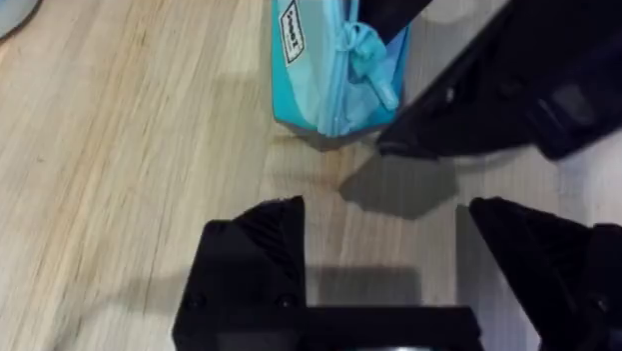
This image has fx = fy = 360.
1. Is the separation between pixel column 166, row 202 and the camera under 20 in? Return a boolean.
True
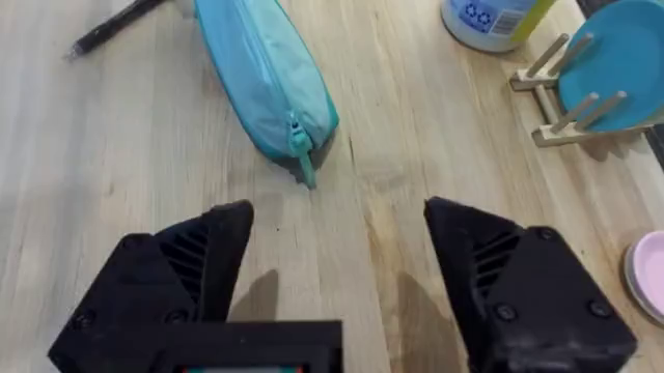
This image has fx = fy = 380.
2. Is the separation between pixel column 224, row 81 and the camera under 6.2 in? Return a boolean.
False
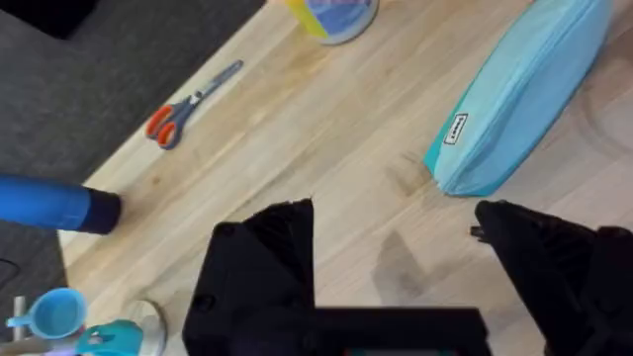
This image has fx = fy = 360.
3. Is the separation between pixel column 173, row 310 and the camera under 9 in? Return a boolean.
False
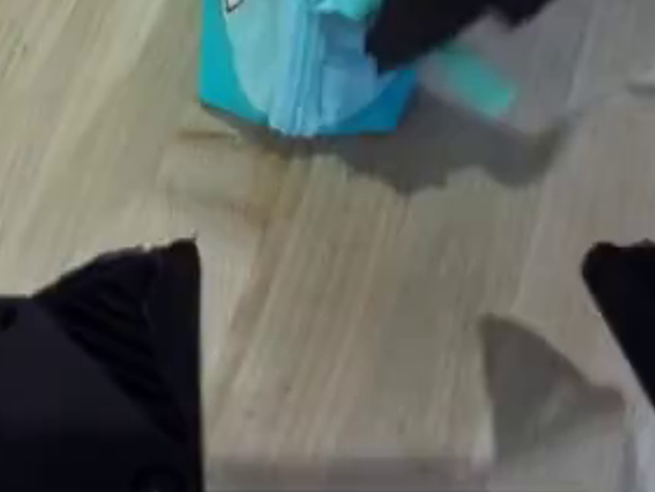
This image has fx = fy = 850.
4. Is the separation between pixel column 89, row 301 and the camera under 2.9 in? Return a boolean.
False
